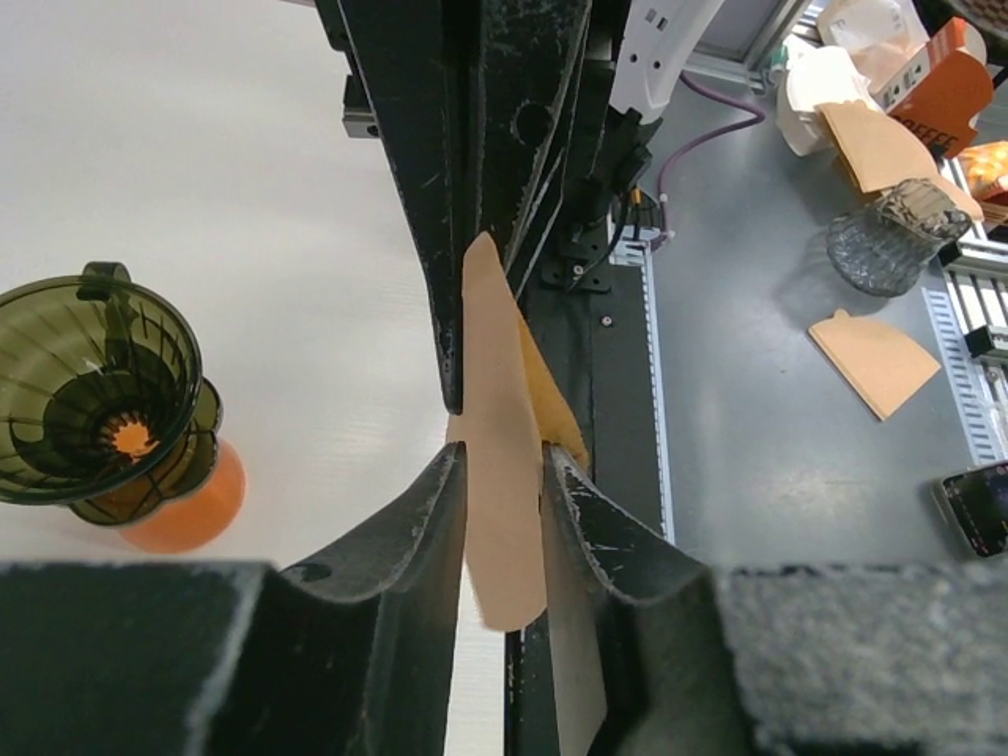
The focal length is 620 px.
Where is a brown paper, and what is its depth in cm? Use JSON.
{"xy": [879, 361], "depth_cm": 63.1}
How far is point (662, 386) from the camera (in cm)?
56.3
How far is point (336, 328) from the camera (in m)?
0.519
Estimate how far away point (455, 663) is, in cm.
43.5
